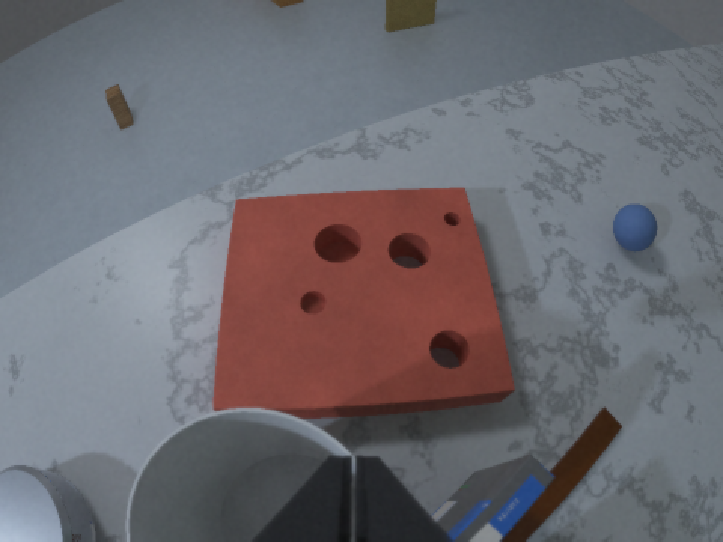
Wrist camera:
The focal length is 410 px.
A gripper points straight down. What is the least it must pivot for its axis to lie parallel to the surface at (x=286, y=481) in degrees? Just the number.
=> 90
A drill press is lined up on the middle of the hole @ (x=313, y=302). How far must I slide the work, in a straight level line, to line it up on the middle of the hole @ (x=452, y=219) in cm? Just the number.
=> 11
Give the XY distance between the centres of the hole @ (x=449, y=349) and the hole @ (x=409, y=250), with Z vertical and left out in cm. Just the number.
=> 7
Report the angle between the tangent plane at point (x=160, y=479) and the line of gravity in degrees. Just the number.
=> 1
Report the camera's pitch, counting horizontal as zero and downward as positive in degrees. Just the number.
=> 58
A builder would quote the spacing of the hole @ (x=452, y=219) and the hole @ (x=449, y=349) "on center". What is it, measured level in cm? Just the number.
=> 10
